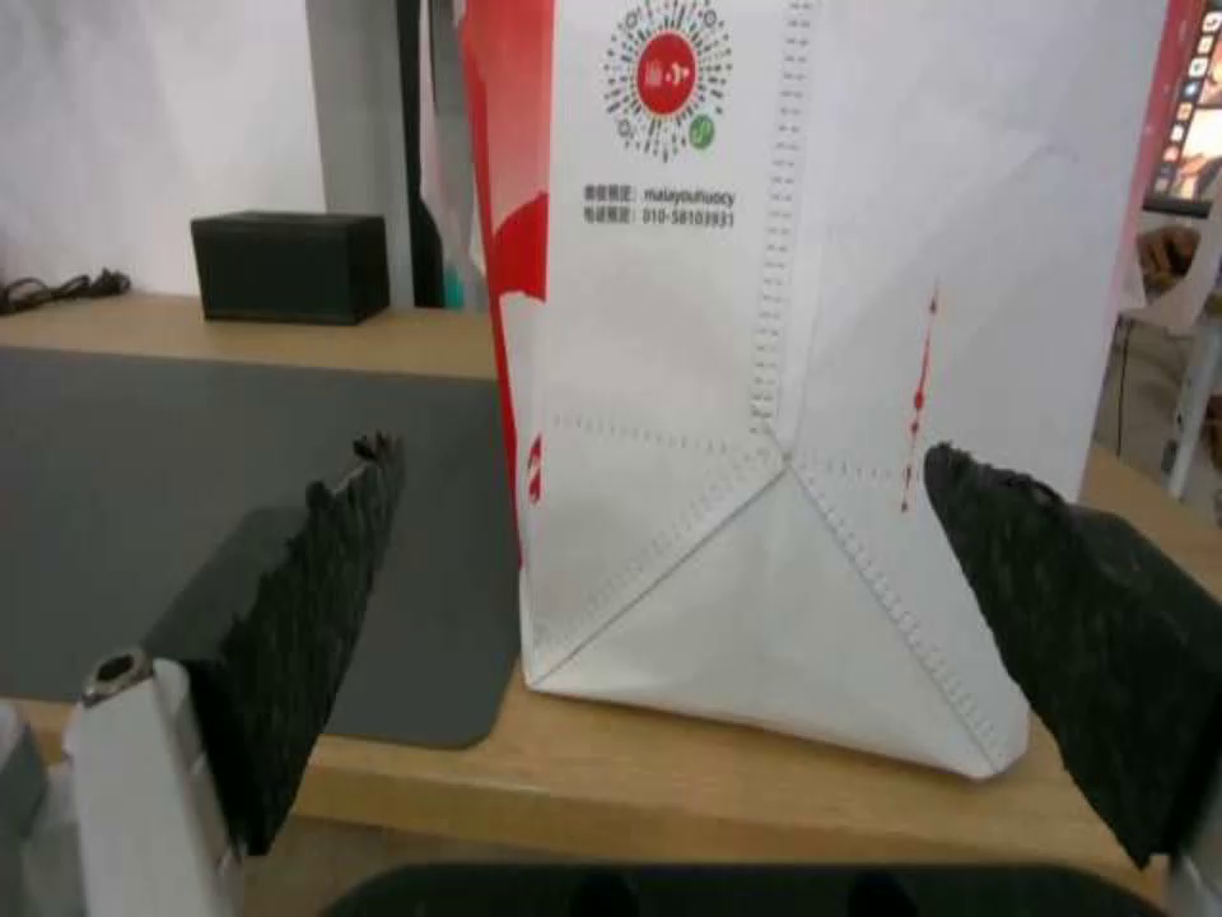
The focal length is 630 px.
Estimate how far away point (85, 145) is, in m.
0.881
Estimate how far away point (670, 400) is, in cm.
23.0
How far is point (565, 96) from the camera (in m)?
0.222
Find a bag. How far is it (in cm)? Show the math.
Location: (663, 451)
Opposite edges: (502, 389), (1097, 389)
Apparent size = 1097 - 502 = 595 px
Real size ≈ 21.9 cm
Depth = focal length × real size / apparent size = 630 × 21.9 / 595 = 23.2 cm
